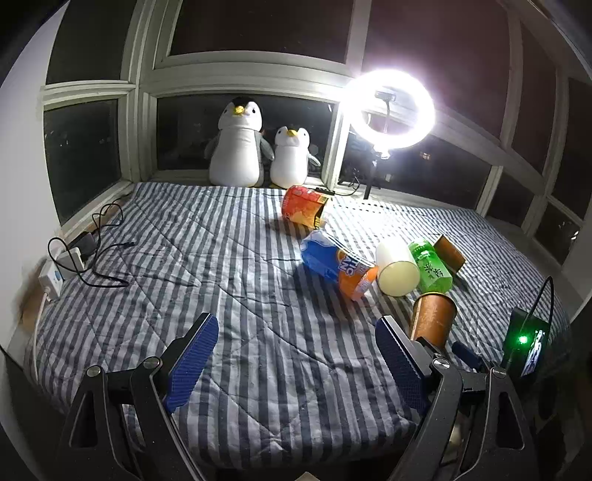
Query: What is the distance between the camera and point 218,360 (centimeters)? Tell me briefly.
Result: The z-distance from the camera to point 218,360 is 23.6 cm.
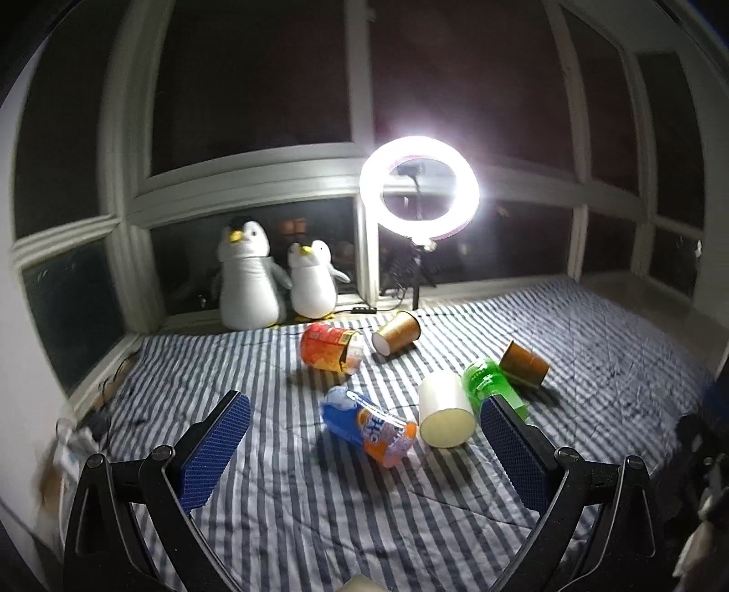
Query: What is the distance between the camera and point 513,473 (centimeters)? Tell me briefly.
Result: The z-distance from the camera to point 513,473 is 7.8 cm.
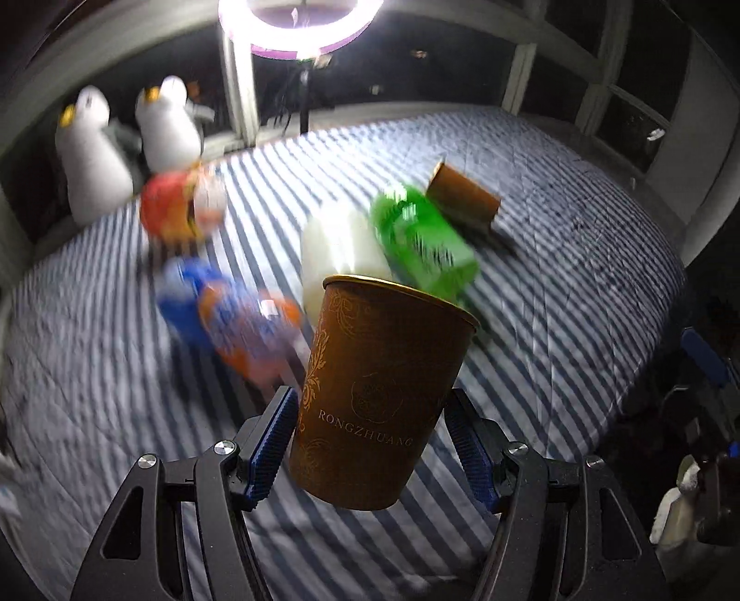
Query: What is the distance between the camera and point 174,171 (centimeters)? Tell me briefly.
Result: The z-distance from the camera to point 174,171 is 40.5 cm.
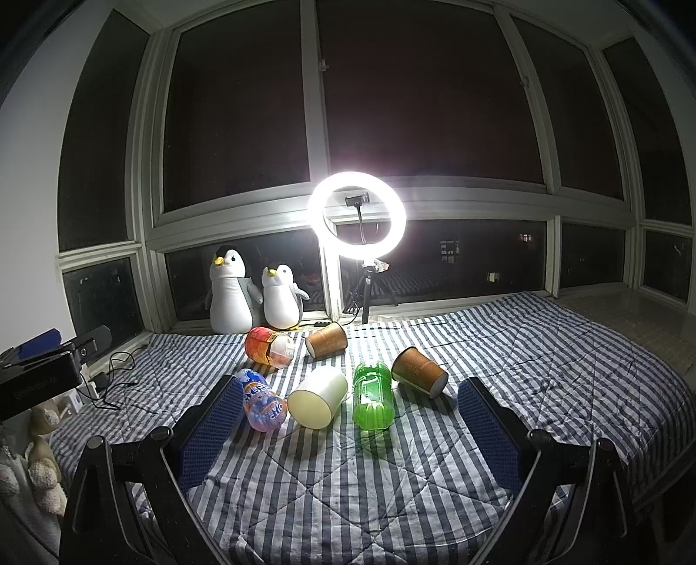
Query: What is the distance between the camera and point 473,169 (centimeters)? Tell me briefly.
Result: The z-distance from the camera to point 473,169 is 80.9 cm.
